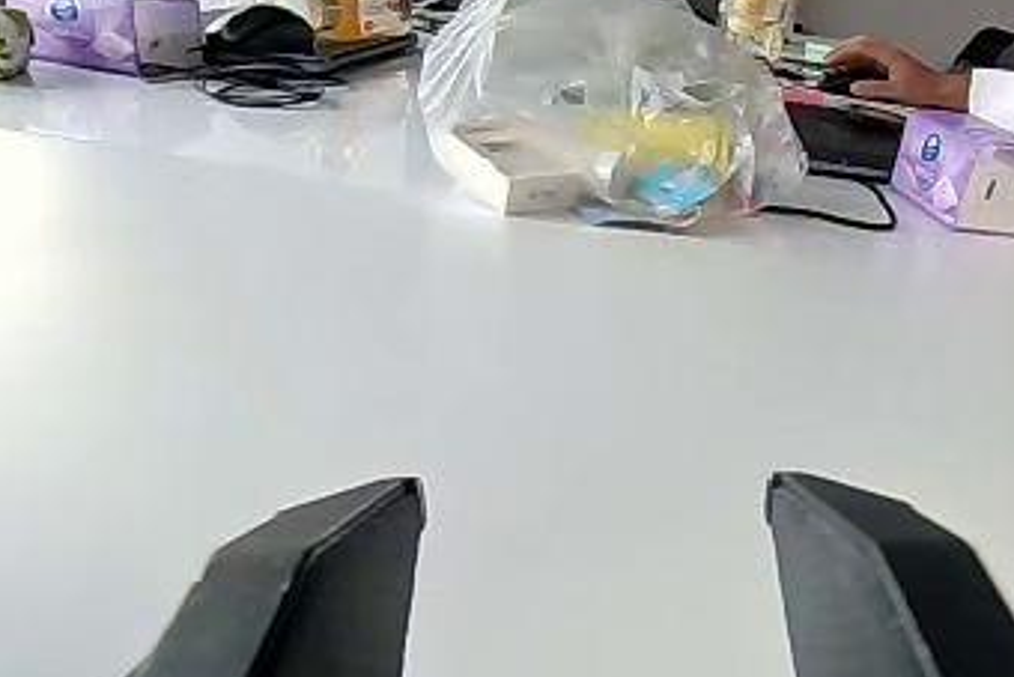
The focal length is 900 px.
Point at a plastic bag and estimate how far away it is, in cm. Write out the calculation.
Position in the image: (589, 64)
Edge pixels: (461, 15), (801, 175)
Size in the image = √((801 − 461)² + (175 − 15)²) = 376 px
Actual size ≈ 25.7 cm
Depth = focal length × actual size ÷ size in the image = 900 × 25.7 ÷ 376 = 61.5 cm
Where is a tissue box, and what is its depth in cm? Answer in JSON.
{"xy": [973, 174], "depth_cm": 65.7}
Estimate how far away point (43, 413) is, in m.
0.296
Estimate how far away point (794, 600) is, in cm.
9.4
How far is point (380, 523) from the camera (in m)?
0.089
